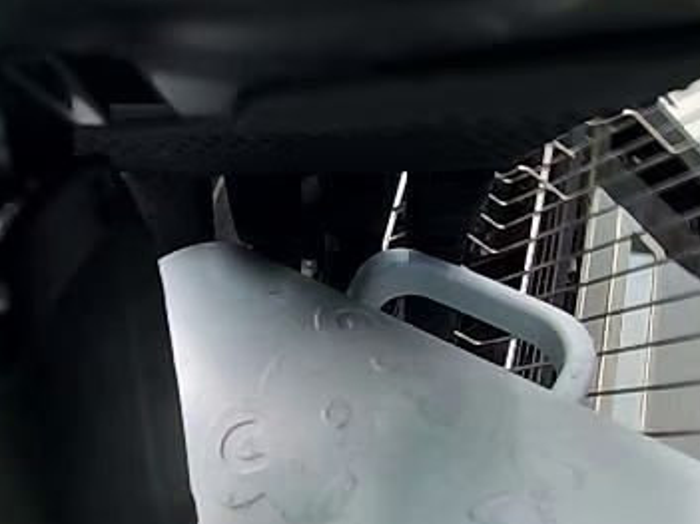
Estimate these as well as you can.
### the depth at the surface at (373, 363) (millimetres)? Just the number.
94

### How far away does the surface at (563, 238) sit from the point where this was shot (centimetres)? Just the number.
40.0

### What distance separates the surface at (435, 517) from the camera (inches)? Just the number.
3.1

